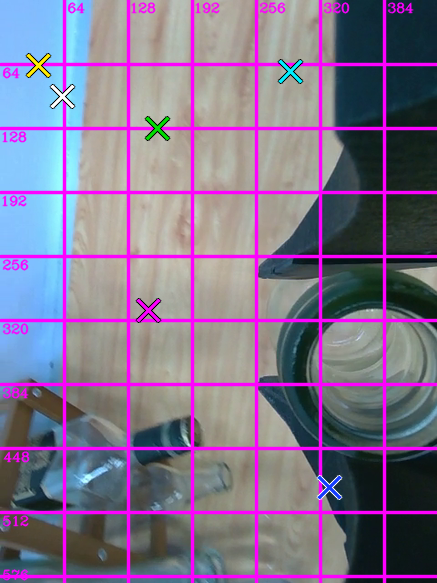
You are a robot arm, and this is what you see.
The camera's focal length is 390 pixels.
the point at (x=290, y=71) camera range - 41.3 cm.
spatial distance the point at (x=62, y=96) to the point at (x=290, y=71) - 27.4 cm.
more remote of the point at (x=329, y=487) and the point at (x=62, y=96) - The point at (x=62, y=96).
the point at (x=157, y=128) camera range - 45.7 cm.
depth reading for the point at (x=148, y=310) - 47.2 cm.
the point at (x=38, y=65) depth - 44.5 cm.
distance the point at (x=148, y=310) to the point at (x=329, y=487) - 40.8 cm.
